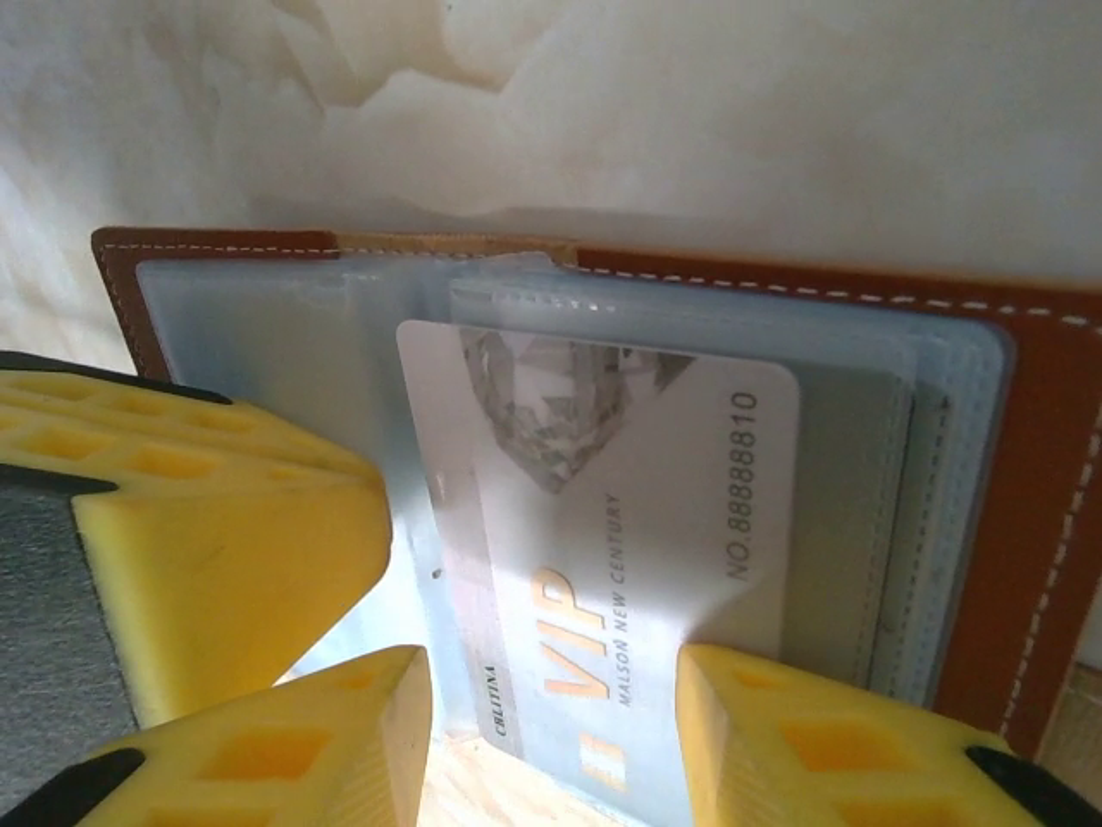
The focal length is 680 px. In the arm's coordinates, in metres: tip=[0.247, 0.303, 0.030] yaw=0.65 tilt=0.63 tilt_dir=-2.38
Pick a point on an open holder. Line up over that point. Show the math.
Open holder: at (1051, 448)
Where the gripper would land: (590, 638)
Gap right in the image ≈ 0.044 m
Gap up in the image ≈ 0.045 m
Image right, in the arm's axes = (cos(yaw), sin(yaw)) = (cos(0.65), sin(0.65)) = (0.796, 0.605)
Image up, in the arm's axes = (-sin(yaw), cos(yaw)) = (-0.605, 0.796)
Move = gap right * image right + gap up * image up = 0.044 * (0.796, 0.605) + 0.045 * (-0.605, 0.796) = (0.008, 0.062) m
New position = tip + move = (0.247, 0.303) + (0.008, 0.062) = (0.255, 0.365) m
Length of the move = sqrt(0.008^2 + 0.062^2) = 0.063 m
Lined up to begin with (within 0.02 m)? 0.063 >= 0.02, so no
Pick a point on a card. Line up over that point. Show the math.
Card: at (603, 500)
Where the gripper would land: (590, 638)
Gap right in the image ≈ 0.002 m
Gap up in the image ≈ 0.025 m
Image right, in the arm's axes = (cos(yaw), sin(yaw)) = (cos(0.65), sin(0.65)) = (0.796, 0.605)
Image up, in the arm's axes = (-sin(yaw), cos(yaw)) = (-0.605, 0.796)
Move = gap right * image right + gap up * image up = 0.002 * (0.796, 0.605) + 0.025 * (-0.605, 0.796) = (-0.014, 0.021) m
New position = tip + move = (0.247, 0.303) + (-0.014, 0.021) = (0.233, 0.324) m
Length of the move = sqrt((-0.014)^2 + 0.021^2) = 0.025 m
Lined up to begin with (within 0.02 m)? 0.025 >= 0.02, so no
